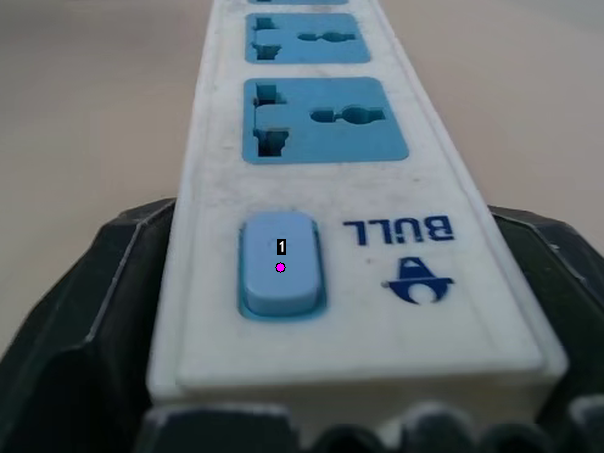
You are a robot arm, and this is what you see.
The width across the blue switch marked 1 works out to 0.011 meters.
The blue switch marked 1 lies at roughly 0.065 meters from the camera.
